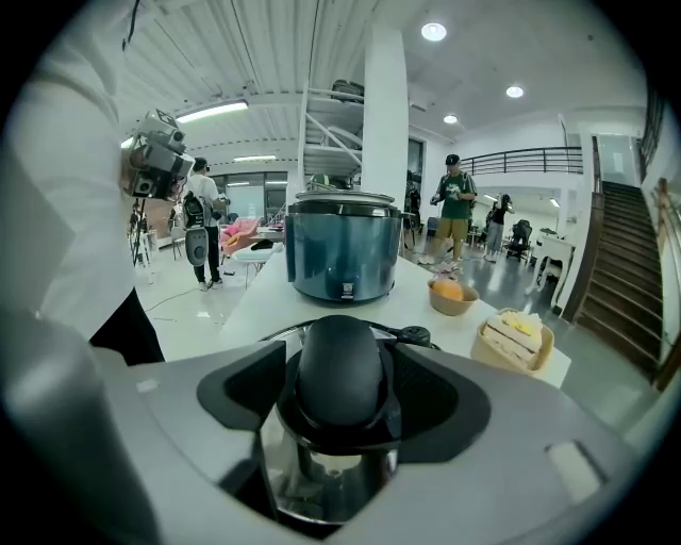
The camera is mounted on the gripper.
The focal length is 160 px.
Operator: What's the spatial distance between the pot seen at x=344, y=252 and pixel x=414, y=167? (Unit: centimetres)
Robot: 754.7 centimeters
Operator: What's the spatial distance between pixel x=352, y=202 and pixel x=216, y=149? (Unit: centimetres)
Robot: 573.7 centimeters
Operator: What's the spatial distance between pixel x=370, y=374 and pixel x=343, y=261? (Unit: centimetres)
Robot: 19.8 centimeters
